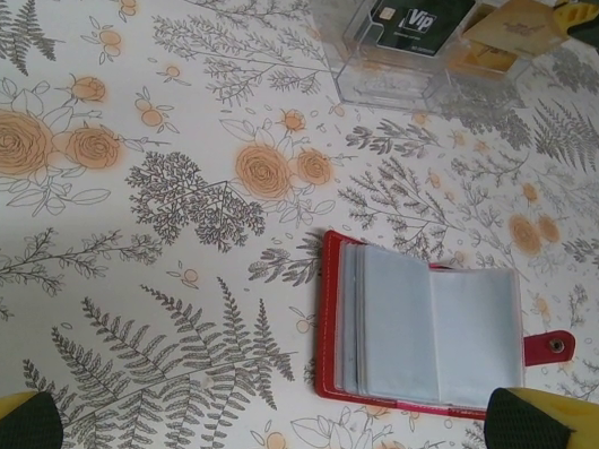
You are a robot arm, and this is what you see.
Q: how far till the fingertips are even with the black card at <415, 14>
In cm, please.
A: That'd be 31.4 centimetres.
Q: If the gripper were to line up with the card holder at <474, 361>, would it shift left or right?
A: Confirmed: right.
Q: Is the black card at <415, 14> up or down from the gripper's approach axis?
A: Move the gripper up.
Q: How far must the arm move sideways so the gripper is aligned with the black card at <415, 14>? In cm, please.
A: 11.5 centimetres right.
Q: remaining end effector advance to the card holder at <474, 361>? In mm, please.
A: 162 millimetres ahead.
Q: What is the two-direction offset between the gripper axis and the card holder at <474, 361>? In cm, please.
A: You'd move 13.9 centimetres right and 12.3 centimetres down.
